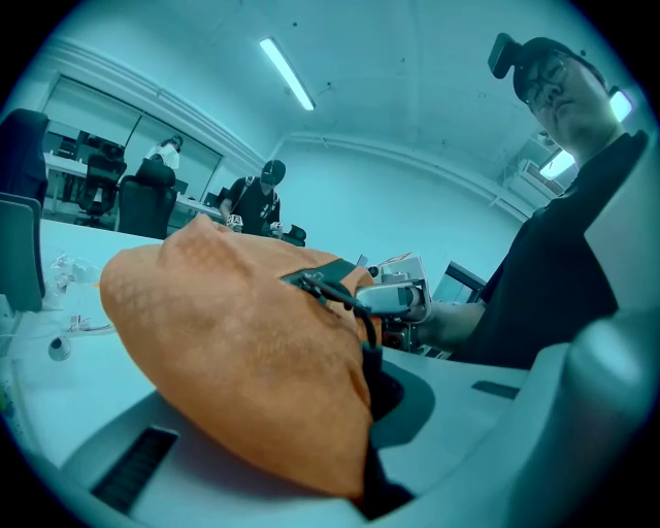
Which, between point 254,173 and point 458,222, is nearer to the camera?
point 458,222

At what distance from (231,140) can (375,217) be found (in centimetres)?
287.2

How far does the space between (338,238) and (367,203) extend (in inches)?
28.56

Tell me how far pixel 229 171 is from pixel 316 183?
6.439 feet

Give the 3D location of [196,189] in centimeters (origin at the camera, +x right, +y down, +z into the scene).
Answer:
(-274.4, -153.7, 244.7)

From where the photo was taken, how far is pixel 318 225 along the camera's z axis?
2619 millimetres

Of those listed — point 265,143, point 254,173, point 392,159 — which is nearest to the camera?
point 392,159

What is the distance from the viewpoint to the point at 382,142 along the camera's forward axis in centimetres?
196.6

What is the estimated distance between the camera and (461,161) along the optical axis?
5.659 feet

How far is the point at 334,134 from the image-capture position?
2.290m

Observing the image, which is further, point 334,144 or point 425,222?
point 334,144

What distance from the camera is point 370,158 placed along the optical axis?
2337mm

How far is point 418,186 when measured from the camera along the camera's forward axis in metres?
2.055

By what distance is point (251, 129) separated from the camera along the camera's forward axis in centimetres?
231.9

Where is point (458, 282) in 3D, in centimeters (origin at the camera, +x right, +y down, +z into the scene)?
(206.2, 29.6, 207.4)

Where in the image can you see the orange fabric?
(238, 350)

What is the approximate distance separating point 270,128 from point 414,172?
9.793 feet

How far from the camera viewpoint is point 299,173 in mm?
2834
